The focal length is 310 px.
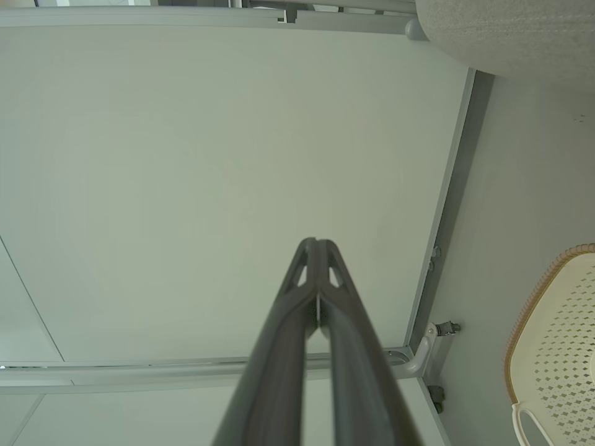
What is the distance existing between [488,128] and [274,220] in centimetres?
56.8

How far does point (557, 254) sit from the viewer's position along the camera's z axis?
524 millimetres

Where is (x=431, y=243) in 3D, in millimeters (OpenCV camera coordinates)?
(384, 58, 856)

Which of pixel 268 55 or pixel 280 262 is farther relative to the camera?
pixel 280 262

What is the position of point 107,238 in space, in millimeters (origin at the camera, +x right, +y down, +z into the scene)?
(-497, 40, 804)

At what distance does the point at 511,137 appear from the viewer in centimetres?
62.8

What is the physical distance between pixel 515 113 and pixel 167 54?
0.735 meters

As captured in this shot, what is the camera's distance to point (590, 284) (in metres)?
0.366

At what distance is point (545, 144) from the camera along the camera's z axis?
0.541 meters

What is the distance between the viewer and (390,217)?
31.88 inches

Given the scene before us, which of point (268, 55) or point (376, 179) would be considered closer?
point (268, 55)

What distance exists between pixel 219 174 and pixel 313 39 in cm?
36.4

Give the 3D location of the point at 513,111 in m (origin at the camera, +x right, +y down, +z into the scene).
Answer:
(0.459, -0.236, 0.620)

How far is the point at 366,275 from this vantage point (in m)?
0.899

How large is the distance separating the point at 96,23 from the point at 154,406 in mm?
938

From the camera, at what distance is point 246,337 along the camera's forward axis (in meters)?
0.991

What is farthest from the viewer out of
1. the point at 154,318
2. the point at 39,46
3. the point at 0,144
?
the point at 154,318

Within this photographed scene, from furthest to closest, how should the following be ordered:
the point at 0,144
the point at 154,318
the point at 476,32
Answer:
the point at 154,318, the point at 0,144, the point at 476,32

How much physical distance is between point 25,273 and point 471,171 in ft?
4.079

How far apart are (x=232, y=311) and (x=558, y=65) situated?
36.09 inches

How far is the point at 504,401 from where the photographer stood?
657 mm

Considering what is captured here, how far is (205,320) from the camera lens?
3.122ft
